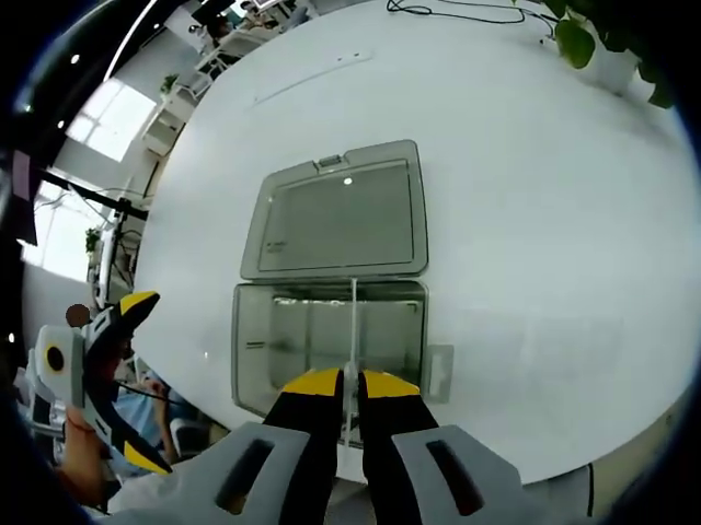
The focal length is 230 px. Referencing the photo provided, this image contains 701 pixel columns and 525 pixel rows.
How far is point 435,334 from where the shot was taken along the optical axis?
0.161 m

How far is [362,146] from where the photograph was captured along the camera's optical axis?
0.734 ft

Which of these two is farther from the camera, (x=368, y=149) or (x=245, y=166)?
(x=245, y=166)

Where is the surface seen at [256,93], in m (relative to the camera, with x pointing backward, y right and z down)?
(-0.380, -0.213, -0.392)

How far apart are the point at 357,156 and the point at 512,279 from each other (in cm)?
16.4

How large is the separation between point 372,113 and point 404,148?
0.343ft

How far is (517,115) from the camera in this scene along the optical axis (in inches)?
6.25

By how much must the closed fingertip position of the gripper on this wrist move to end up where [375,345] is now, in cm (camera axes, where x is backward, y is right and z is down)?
(-5.0, 1.5, 0.0)

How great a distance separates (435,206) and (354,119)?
0.506 feet

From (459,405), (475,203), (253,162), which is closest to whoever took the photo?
(459,405)

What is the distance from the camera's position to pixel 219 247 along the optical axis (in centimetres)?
28.6

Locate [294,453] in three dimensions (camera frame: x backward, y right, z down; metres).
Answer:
(-0.048, -0.016, 0.052)

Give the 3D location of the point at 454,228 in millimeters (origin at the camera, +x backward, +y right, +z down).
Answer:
(-171, 82, -32)

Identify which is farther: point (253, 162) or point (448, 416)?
point (253, 162)

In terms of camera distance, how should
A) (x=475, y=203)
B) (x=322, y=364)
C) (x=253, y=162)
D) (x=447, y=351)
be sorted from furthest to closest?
1. (x=253, y=162)
2. (x=322, y=364)
3. (x=475, y=203)
4. (x=447, y=351)

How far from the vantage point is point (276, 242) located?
0.204 m

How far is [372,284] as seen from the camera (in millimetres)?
147

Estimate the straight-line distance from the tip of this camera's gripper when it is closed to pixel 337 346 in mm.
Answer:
65

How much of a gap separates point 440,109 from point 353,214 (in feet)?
0.532

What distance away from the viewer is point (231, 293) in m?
0.256

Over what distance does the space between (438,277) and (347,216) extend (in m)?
0.087

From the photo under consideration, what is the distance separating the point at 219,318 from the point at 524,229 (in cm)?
34.1

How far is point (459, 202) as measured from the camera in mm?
173

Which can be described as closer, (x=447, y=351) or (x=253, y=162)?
(x=447, y=351)

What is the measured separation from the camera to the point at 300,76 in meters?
0.325

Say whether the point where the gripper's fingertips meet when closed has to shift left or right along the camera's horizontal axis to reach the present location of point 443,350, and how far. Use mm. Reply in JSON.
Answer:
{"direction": "right", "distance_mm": 49}

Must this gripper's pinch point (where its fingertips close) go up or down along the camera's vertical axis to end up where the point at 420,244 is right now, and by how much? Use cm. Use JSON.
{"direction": "up", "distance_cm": 7.7}
